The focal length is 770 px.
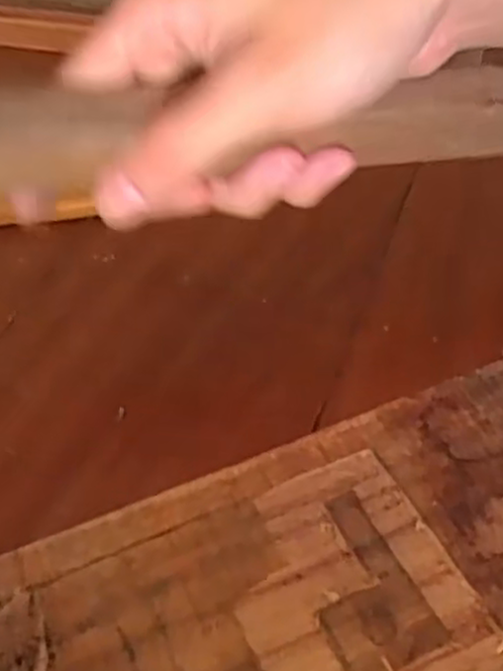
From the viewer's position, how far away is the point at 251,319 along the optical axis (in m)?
0.322

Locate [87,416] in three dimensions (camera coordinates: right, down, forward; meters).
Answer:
(-0.062, 0.031, 0.288)

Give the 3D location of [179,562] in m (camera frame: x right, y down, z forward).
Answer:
(-0.020, 0.062, 0.209)

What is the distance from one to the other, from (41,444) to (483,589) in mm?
160

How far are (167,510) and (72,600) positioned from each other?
36 millimetres

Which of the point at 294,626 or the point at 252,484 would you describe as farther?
the point at 252,484

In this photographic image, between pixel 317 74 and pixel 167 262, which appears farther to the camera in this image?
pixel 167 262

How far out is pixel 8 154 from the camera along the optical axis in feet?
0.751

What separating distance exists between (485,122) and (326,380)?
111mm

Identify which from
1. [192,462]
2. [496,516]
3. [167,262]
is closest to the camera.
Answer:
[496,516]

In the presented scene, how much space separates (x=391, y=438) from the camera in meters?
0.238

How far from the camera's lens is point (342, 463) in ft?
0.764

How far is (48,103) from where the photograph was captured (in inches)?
9.06

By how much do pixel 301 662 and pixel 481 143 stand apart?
19.4 cm

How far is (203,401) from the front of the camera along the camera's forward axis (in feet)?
0.962

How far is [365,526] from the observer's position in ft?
0.716

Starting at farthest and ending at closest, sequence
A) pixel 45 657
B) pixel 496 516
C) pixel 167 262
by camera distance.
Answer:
pixel 167 262 > pixel 496 516 > pixel 45 657

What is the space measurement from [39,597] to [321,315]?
17.2 centimetres

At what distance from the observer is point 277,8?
0.219 metres

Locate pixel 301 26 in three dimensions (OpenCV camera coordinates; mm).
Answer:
(14, -87, 220)

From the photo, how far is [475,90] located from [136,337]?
15.8 centimetres

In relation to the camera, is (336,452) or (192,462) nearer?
(336,452)

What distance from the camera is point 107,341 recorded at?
1.030 ft
